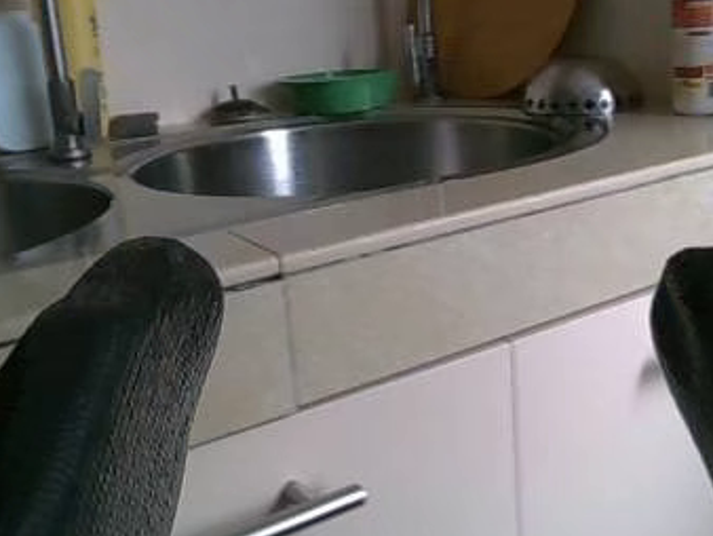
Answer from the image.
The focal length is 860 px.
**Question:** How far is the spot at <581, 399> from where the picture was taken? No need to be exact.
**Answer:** 0.55 metres.

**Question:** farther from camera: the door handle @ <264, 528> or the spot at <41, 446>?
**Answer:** The door handle @ <264, 528>.

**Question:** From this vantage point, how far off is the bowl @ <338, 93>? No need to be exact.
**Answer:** 0.92 metres.

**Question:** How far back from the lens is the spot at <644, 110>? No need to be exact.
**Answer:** 0.77 metres.

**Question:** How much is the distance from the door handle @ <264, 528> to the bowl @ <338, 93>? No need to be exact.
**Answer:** 0.59 metres.

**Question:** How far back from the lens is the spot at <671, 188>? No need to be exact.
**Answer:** 0.55 metres.

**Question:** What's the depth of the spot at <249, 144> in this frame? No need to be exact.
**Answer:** 0.89 metres.

